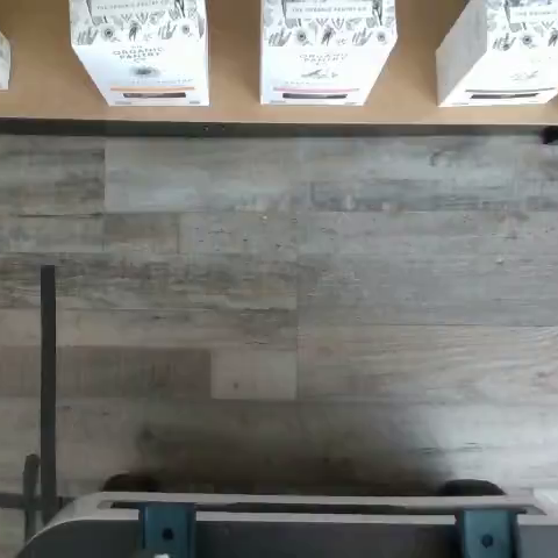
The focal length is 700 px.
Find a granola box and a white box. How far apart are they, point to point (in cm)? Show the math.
Granola box: pixel (507, 52), depth ≈ 64.0 cm
White box: pixel (142, 49), depth ≈ 66.0 cm
Difference in the image plane ≈ 33.3 cm
Depth difference = 66.0 − 64.0 = 2.0 cm
Straight-line distance = √(difference in the image plane² + depth difference²) = √(33.3² + 2.0²) = 33.4 cm
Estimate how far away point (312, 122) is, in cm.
82.3
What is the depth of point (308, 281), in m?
0.87
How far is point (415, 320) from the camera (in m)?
0.86
